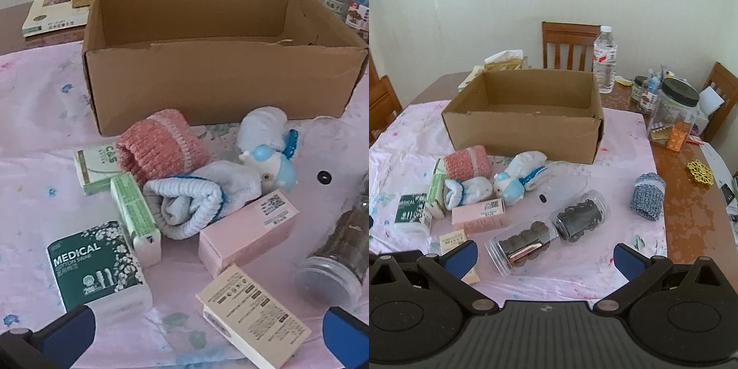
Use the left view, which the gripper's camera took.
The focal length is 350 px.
Teleop here, how wide is the beige carton at (254,324) so I can set the jaws? A rough figure will do.
2 inches
Work out how far the pink knitted roll at (162,144) is from the small blue toy at (272,166). A rough figure will do.
4 inches
Give me the depth of the small blue toy at (272,166). A rough figure will do.
11 inches
Say which is nearer to the lens: the beige carton at (254,324) or the pink knitted roll at (162,144).
the beige carton
